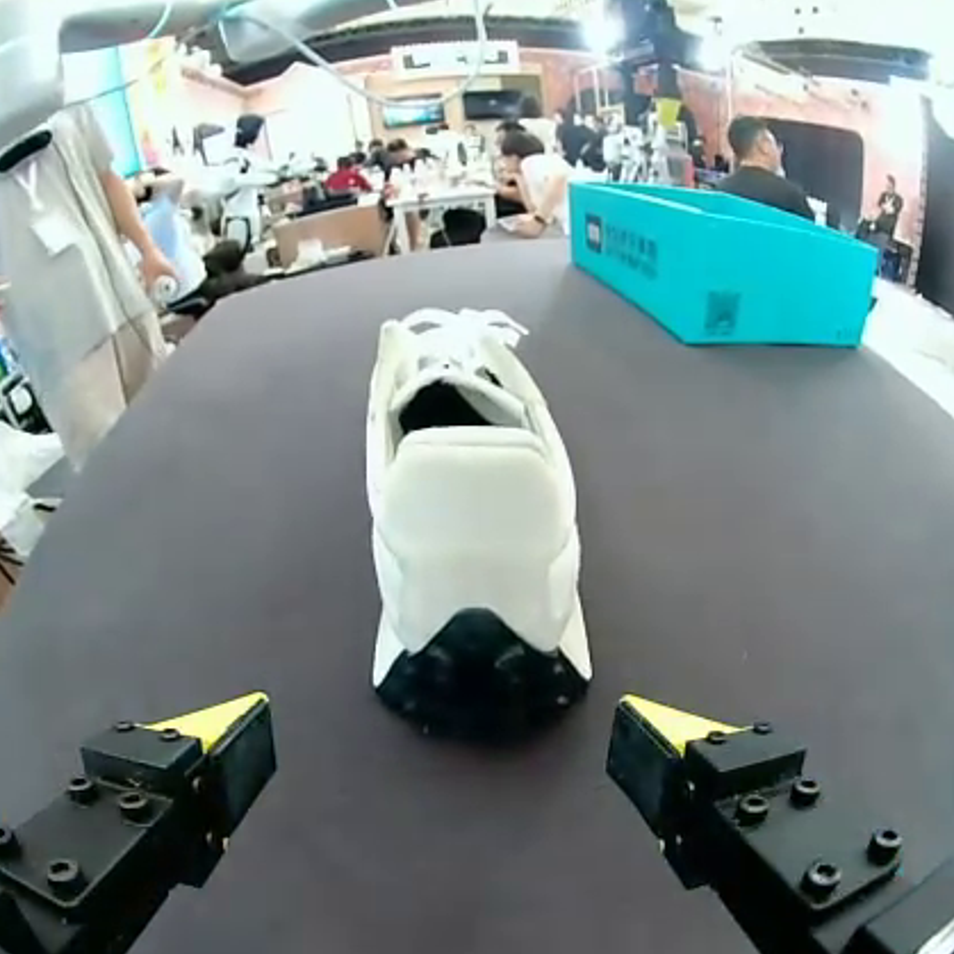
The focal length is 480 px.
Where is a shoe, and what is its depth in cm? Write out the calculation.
Location: (467, 520)
Edges: (371, 527), (576, 521)
Span in the image = √((576 - 371)² + (527 - 521)²) = 205 px
Real span ≈ 5.5 cm
Depth = focal length × real span / span in the image = 480 × 5.5 / 205 = 12.9 cm
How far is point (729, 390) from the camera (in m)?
0.349
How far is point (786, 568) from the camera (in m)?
0.216
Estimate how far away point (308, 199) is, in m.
2.226
